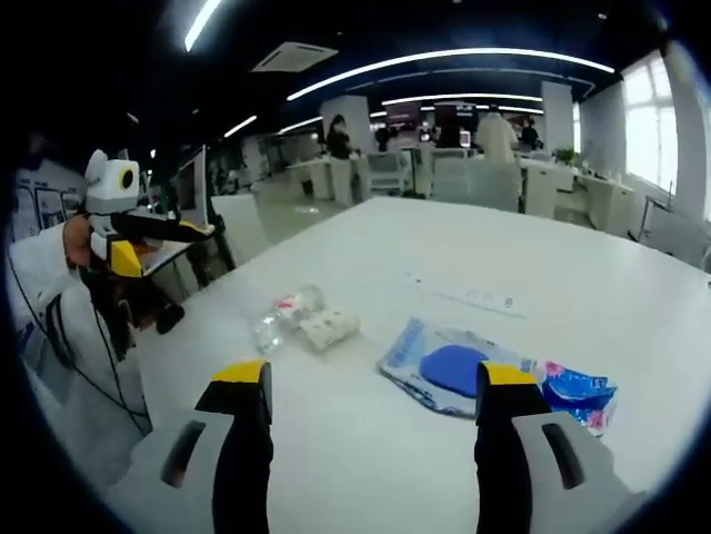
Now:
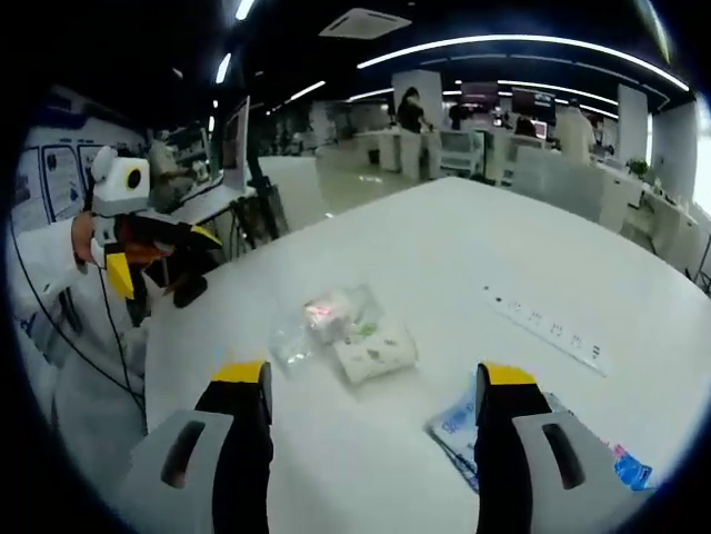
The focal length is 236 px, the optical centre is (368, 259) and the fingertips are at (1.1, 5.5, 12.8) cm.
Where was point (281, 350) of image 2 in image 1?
[261, 343]
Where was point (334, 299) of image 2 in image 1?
[296, 295]
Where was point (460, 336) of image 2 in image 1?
[391, 308]
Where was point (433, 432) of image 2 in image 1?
[382, 369]
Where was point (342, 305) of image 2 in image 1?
[301, 299]
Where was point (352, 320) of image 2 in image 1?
[310, 311]
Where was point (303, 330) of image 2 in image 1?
[275, 325]
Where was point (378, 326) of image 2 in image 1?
[327, 305]
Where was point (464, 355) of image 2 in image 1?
[395, 319]
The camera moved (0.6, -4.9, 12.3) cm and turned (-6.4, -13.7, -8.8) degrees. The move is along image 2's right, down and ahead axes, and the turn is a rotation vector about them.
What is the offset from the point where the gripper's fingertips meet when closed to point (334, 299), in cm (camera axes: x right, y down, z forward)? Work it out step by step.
Same point in image 1: (296, 295)
Lens distortion: small
Without the rotation = (296, 295) rotated by (6.4, 13.7, 8.8) degrees = (352, 261)
Disparity in y = 261 − 299 = -38 px
Pixels from centre = 261 − 259 = 2 px
Depth = (focal length × move down − pixels from centre × move ahead) / disparity = (236 × (-4.9) − 2 × 12.3) / (-38) = (-1156.4 − 24.6) / (-38) = -1181 / (-38) = 31.1 cm
Right of the camera = (x − centre x) × depth / focal length = (334 − 368) × 31.1 / 236 = -4.5 cm
Down from the camera = (y − centre y) × depth / focal length = (299 − 259) × 31.1 / 236 = 5.3 cm
From the fingertips = (right, down, depth) − fingertips = (-4.5, 5.3, 31.1) − (1.1, 5.5, 12.8) = (-5.6, -0.2, 18.3) cm
If I closed now, would that point be between the fingertips? no
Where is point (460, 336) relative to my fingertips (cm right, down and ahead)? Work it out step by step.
Same point in image 1: (391, 308)
Lens distortion: too large to triangulate
Depth ≈ 29.6 cm
Right of the camera ≈ 12.7 cm
Down from the camera ≈ 10.6 cm
From the fingertips = (right, down, depth) − fingertips = (12.7, 10.6, 29.6) − (1.1, 5.5, 12.8) = (11.6, 5.1, 16.8) cm
If I closed now, would that point be between the fingertips? no
